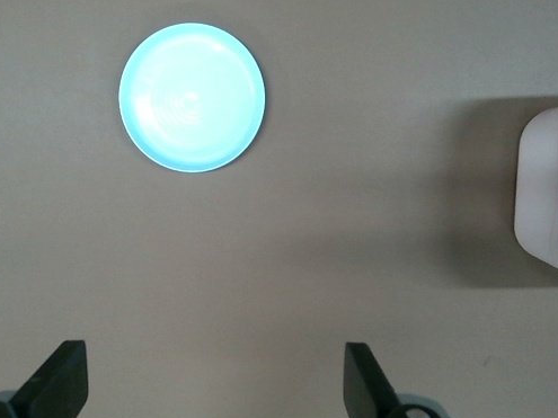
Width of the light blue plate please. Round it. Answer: 19 cm
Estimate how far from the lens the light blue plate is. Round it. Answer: 57 cm
